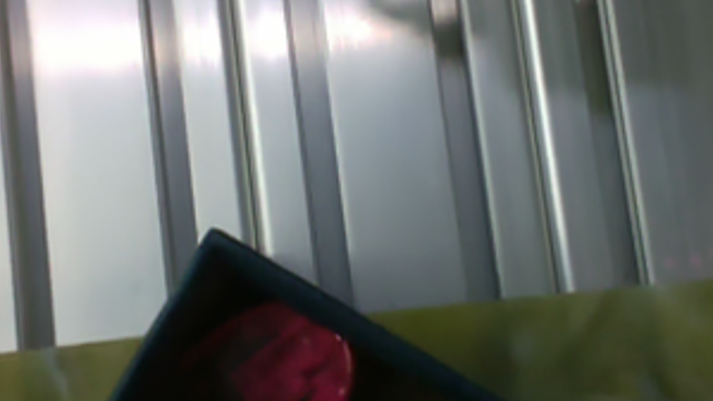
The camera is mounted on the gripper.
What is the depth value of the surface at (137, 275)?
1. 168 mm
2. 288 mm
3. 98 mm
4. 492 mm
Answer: 2. 288 mm
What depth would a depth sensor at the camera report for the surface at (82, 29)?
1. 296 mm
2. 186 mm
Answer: 1. 296 mm
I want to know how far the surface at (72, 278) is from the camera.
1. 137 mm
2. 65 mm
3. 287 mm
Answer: 3. 287 mm
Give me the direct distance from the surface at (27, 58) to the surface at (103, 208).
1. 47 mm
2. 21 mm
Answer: 1. 47 mm
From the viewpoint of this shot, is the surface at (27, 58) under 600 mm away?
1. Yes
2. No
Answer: 1. Yes
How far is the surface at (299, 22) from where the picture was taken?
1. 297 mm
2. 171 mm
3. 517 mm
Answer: 1. 297 mm
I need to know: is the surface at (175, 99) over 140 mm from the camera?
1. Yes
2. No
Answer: 1. Yes
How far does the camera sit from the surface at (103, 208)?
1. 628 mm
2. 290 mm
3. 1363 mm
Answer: 2. 290 mm
